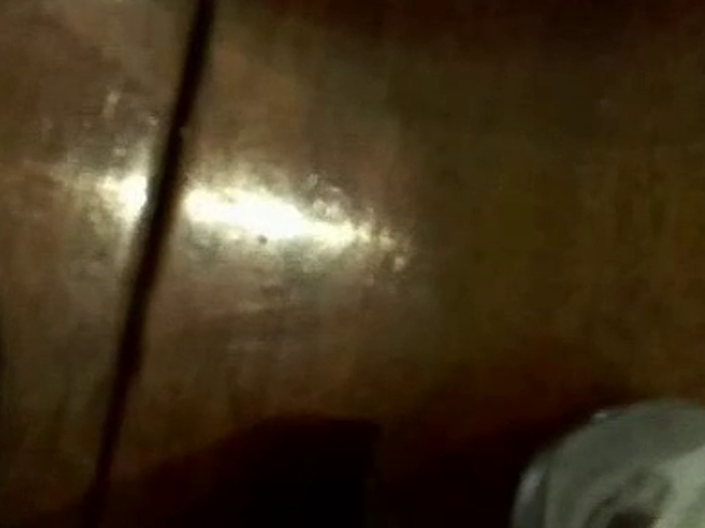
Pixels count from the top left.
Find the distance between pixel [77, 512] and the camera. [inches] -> 5.8 inches
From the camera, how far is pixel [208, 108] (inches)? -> 6.0 inches
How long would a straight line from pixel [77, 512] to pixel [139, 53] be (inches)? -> 2.0 inches
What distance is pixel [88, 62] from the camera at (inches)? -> 5.8 inches
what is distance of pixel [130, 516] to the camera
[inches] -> 5.9 inches
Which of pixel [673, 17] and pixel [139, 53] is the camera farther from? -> pixel [673, 17]
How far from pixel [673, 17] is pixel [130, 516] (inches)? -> 3.9 inches
